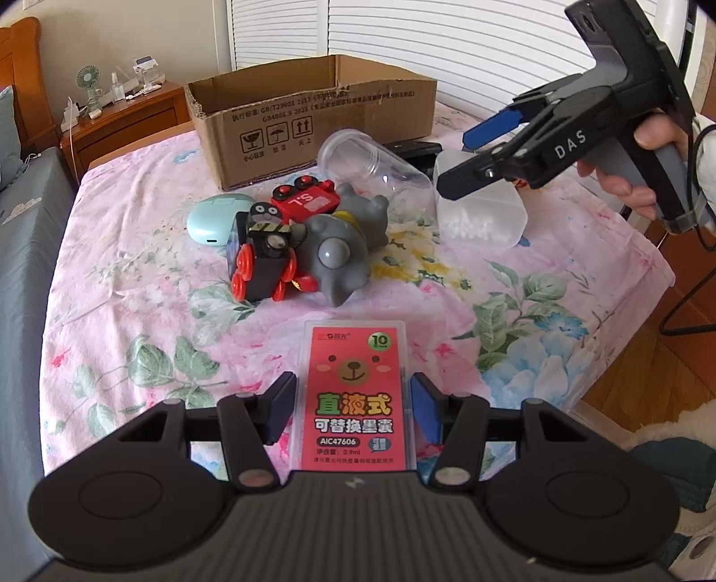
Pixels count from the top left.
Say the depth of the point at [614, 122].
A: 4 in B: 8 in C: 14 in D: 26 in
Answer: A
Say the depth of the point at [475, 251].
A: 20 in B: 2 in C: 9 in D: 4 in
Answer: C
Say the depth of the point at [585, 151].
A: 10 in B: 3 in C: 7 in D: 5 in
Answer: D
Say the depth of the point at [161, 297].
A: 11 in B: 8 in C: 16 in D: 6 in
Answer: B
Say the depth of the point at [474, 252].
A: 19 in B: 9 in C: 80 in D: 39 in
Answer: B
